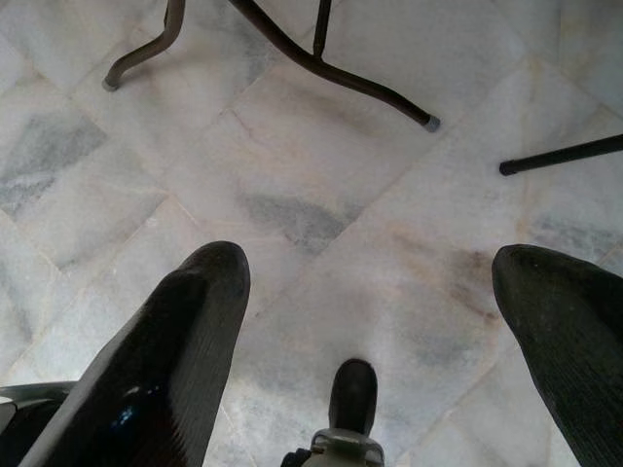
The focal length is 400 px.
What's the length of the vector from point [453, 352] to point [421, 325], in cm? About 6.4 centimeters
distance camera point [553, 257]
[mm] About 83 millimeters
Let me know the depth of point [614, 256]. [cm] About 63.1 centimeters
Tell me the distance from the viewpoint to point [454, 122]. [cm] About 69.2 centimeters
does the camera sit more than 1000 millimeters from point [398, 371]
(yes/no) No
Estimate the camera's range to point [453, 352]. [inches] About 25.0 inches
